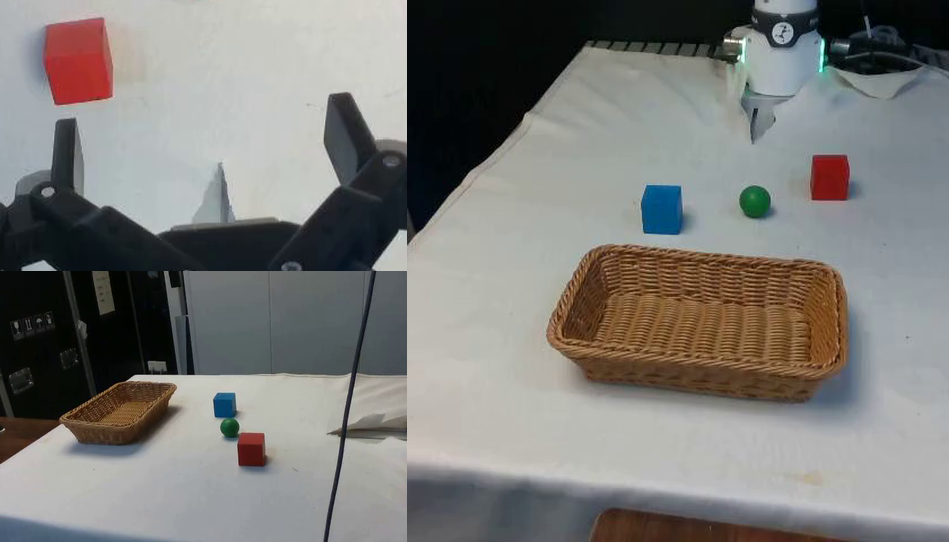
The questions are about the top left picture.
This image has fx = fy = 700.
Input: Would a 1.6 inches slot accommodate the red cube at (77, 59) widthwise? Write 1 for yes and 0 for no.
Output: 0
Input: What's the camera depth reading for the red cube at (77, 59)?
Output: 22.0 inches or so.
